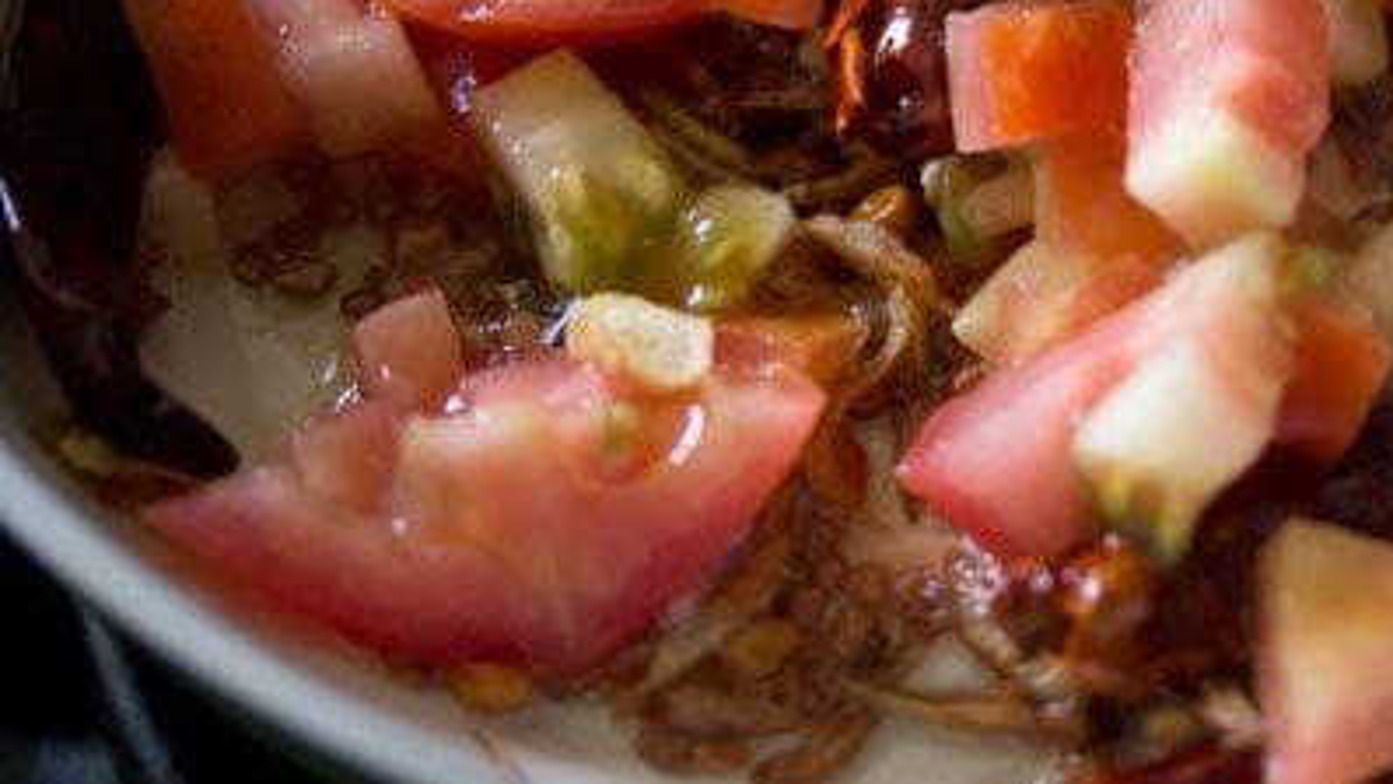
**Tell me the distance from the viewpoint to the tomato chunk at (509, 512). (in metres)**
I'd estimate 0.271 m.

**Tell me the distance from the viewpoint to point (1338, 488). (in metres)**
I'd estimate 0.274 m.

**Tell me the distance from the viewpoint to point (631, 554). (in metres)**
I'd estimate 0.272 m.

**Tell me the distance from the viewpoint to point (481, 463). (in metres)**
I'd estimate 0.271 m.

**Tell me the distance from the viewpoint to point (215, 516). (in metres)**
I'd estimate 0.271 m.

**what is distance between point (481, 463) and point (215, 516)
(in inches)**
Looks like 0.7 in.

